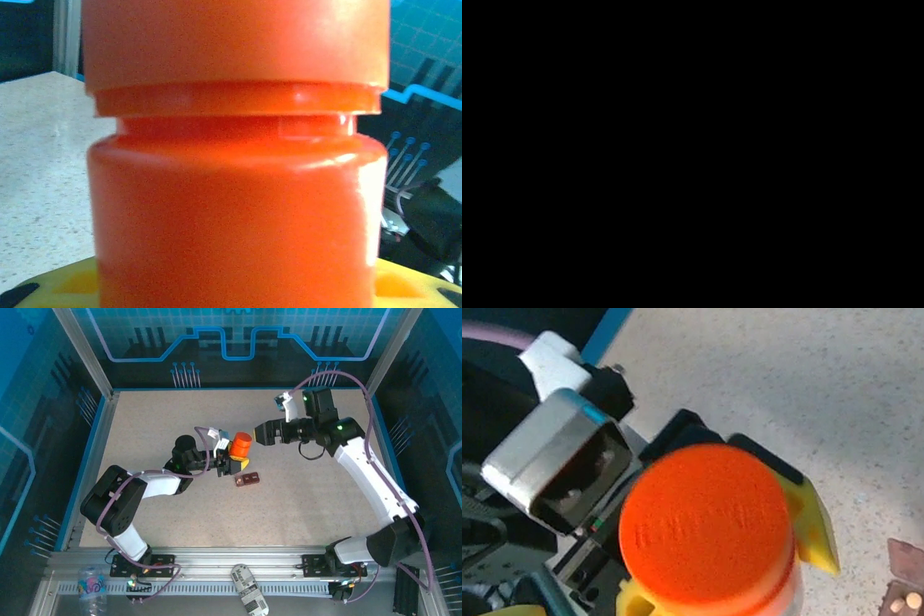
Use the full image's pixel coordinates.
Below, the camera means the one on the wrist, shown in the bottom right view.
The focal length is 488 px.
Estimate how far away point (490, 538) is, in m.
0.279
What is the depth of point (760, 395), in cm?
50.6
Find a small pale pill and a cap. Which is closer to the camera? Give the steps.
Small pale pill: pixel (915, 600), depth ~ 33.4 cm
Cap: pixel (708, 538), depth ~ 13.8 cm
Depths: 13.8 < 33.4
Closer to the camera: cap
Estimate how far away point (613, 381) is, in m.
0.179
